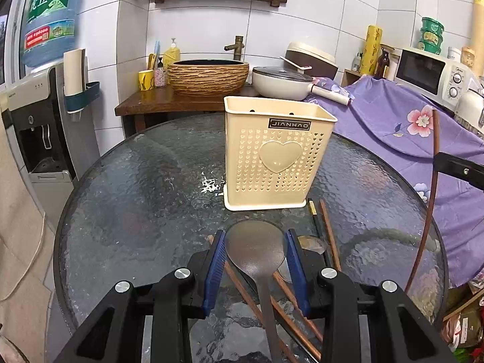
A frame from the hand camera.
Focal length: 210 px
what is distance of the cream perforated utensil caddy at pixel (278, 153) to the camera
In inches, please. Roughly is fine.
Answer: The depth is 10 inches.
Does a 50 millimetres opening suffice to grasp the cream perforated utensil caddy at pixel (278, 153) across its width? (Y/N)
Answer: N
